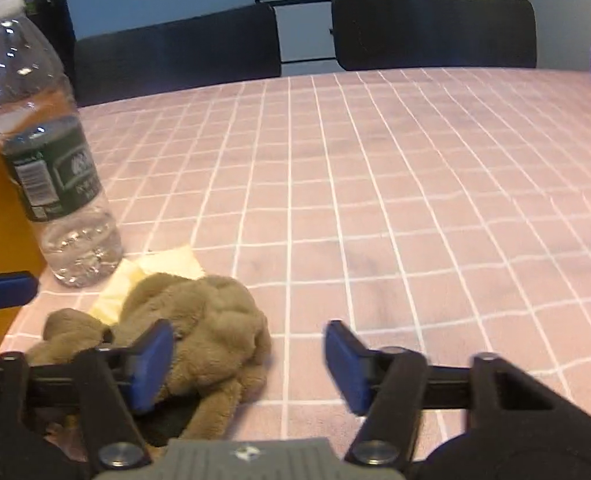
Tell me which of the point at x=197, y=303 and the point at x=562, y=82 is more distant from the lens. Answer in a sentence. -> That would be the point at x=562, y=82.
Distance of the point at x=131, y=205 from the lens? Tell me briefly. -> Close to 0.391 m.
The point at x=403, y=257 and the point at x=62, y=34: which is further from the camera? Answer in a sentence. -> The farther one is the point at x=62, y=34.
Estimate depth: the point at x=131, y=106. Tell me briefly. -> About 0.661 m from the camera.
how far between the point at x=403, y=257 and the point at x=131, y=106
Answer in a sentence. -> They're about 0.559 m apart.
Tell me the distance from the viewpoint to the point at x=334, y=317. Answer in a sentence. -> The depth is 0.250 m.
